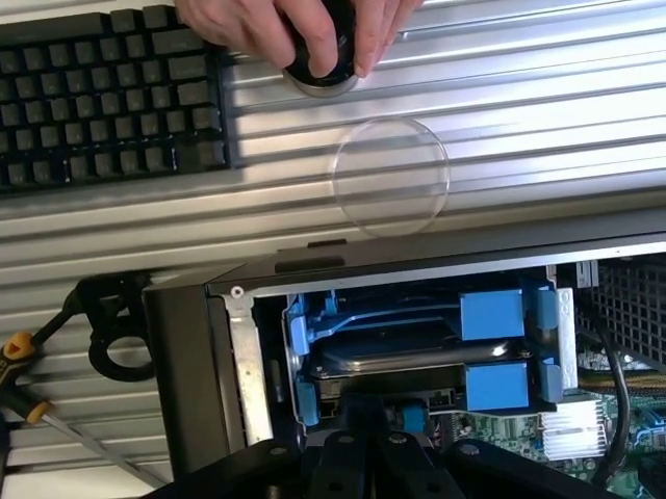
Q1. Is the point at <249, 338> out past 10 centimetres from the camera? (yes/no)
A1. Yes

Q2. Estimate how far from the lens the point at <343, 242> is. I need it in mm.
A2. 310

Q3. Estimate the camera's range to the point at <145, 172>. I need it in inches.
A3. 12.0

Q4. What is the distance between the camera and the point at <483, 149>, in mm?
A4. 326

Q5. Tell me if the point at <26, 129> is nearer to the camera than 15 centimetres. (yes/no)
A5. No

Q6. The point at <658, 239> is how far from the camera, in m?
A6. 0.157

